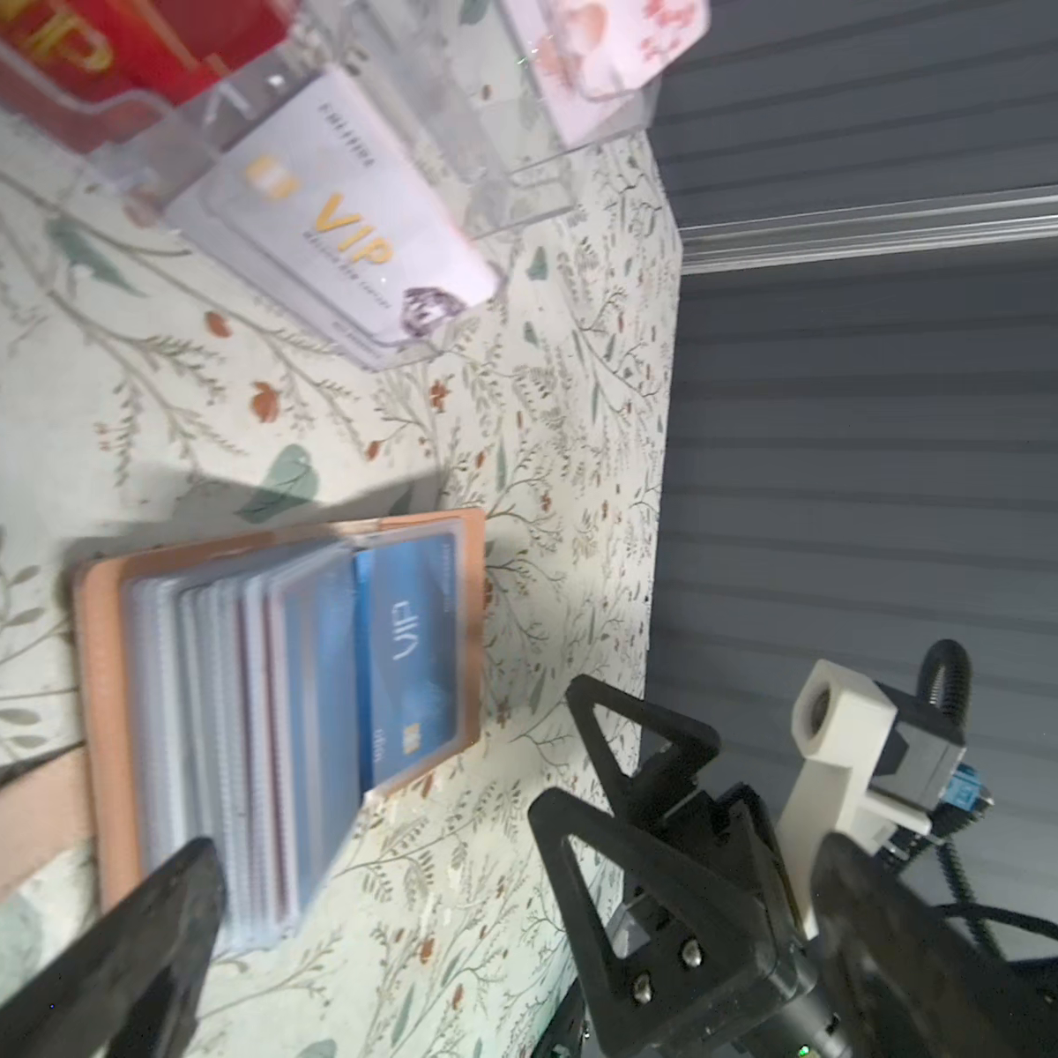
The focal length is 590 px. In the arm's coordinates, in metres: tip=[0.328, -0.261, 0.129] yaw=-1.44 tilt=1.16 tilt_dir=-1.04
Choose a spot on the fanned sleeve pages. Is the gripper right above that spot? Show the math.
Fanned sleeve pages: pixel (217, 733)
Spot straight below the gripper: (90, 744)
Error right in the image ≈ 0.019 m
Error up in the image ≈ -0.002 m
Image right, in the arm's axes = (cos(yaw), sin(yaw)) = (cos(-1.44), sin(-1.44)) = (0.130, -0.991)
Image up, in the arm's axes = (-sin(yaw), cos(yaw)) = (0.991, 0.130)
Move = error right × image right + error up × image up = 0.019 × (0.130, -0.991) + (-0.002) × (0.991, 0.130) = (0.000, -0.019) m
Goal = tip + move = (0.328, -0.261) + (0.000, -0.019) = (0.328, -0.280) m
Length of the move = √(0.000² + (-0.019)²) = 0.019 m
Lined up (within 0.02 m)? 0.019 < 0.02, so yes
